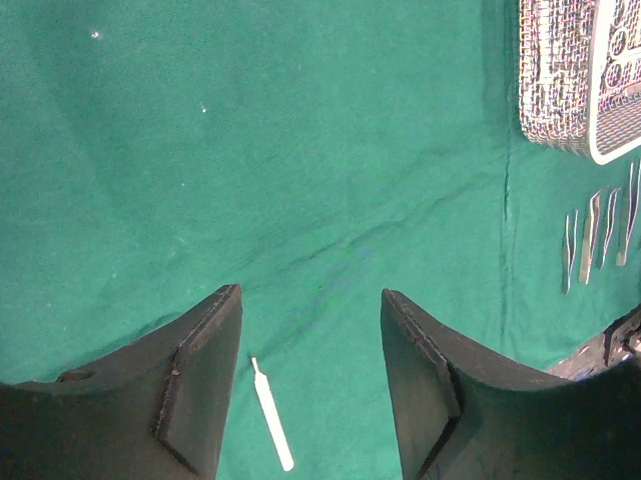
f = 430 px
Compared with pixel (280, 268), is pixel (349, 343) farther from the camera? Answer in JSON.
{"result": true}
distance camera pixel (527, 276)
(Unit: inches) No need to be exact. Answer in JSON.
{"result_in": 17}
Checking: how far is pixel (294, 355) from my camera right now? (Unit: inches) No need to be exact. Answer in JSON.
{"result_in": 13}
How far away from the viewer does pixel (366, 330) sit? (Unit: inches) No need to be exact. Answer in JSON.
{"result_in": 14}
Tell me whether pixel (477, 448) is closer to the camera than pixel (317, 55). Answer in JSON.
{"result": true}
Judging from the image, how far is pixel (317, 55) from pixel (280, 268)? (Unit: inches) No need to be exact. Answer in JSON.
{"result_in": 5}
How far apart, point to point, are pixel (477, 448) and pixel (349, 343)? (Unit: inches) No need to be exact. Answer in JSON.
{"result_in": 11}
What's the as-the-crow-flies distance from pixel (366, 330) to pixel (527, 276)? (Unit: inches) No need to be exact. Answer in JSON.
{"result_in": 8}
